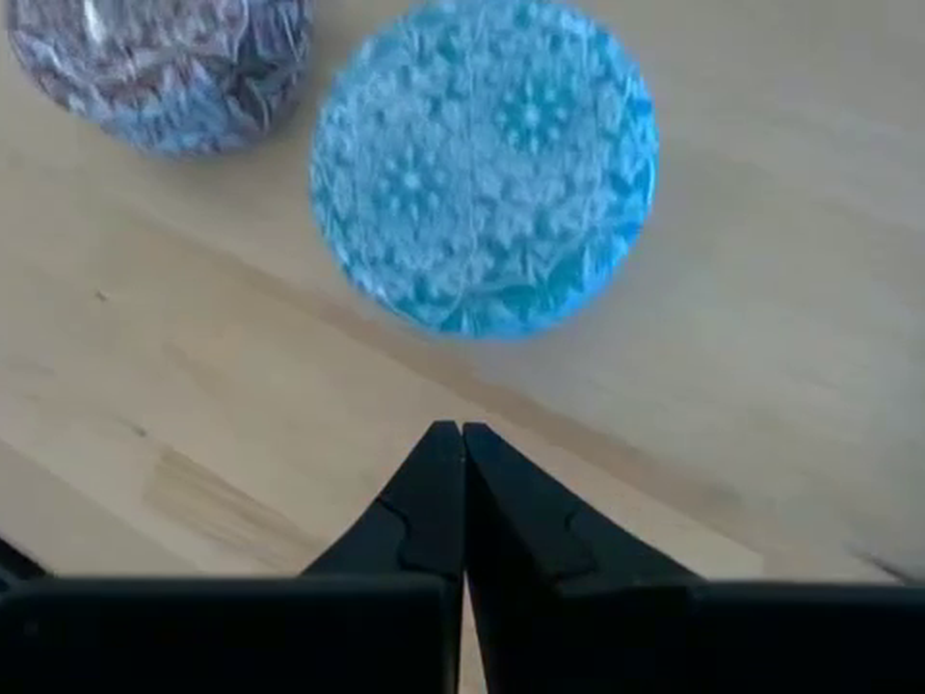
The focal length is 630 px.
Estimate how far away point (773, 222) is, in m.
0.271
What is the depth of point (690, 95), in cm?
27.9
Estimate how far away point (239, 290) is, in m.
0.319
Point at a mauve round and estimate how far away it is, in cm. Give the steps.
Position in the image: (180, 70)
Opposite edges: (31, 78), (303, 78)
Apparent size = 303 − 31 = 272 px
Physical size ≈ 5.7 cm
Distance from the camera = focal length × physical size ÷ apparent size = 630 × 5.7 ÷ 272 = 13.2 cm
